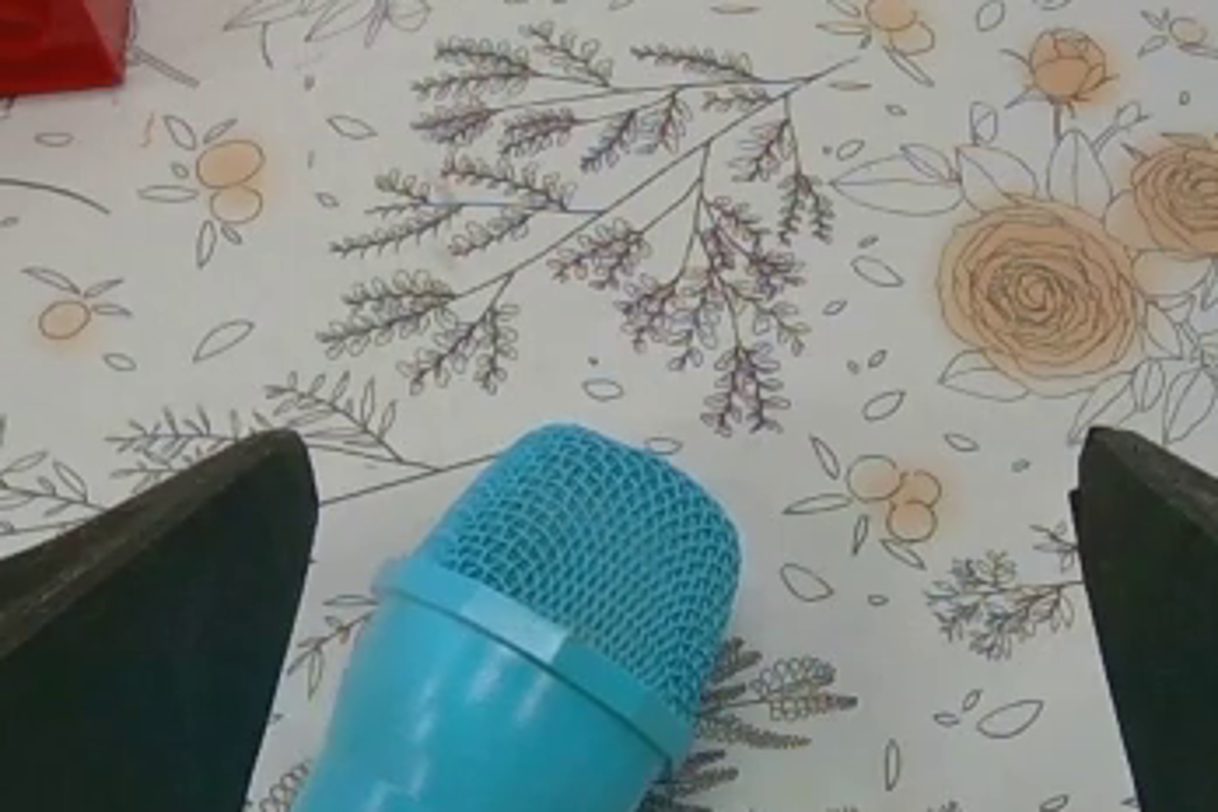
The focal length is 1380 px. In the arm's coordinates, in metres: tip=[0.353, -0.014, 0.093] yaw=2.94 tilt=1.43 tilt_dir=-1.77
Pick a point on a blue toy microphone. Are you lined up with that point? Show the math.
Blue toy microphone: at (509, 729)
Where the gripper would land if it went straight down: (679, 598)
Gap right in the image ≈ -0.021 m
Gap up in the image ≈ -0.018 m
Image right, in the arm's axes = (cos(yaw), sin(yaw)) = (cos(2.94), sin(2.94)) = (-0.980, 0.200)
Image up, in the arm's axes = (-sin(yaw), cos(yaw)) = (-0.200, -0.980)
Move = gap right × image right + gap up × image up = -0.021 × (-0.980, 0.200) + (-0.018) × (-0.200, -0.980) = (0.024, 0.013) m
Goal = tip + move = (0.353, -0.014) + (0.024, 0.013) = (0.377, -0.001) m
Length of the move = √(0.024² + 0.013²) = 0.027 m
Lined up (within 0.02 m)? 0.027 ≥ 0.02, so no
